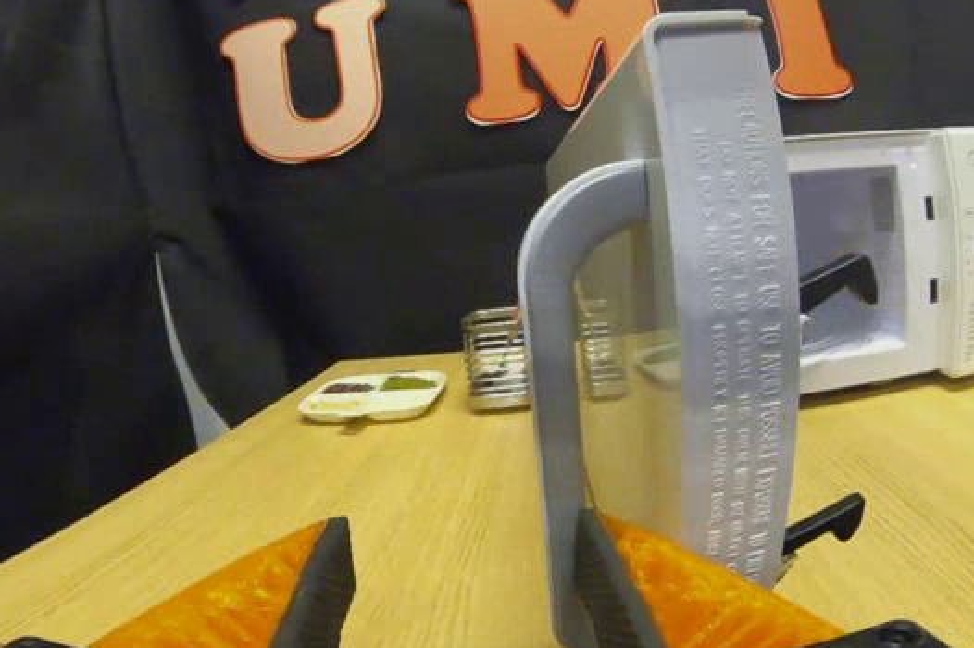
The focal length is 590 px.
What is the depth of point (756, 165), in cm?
11.4
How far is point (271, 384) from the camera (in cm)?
118.6
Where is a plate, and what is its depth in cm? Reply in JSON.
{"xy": [373, 393], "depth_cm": 69.4}
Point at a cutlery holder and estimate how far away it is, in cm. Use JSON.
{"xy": [495, 361], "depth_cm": 64.3}
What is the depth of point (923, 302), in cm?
39.0
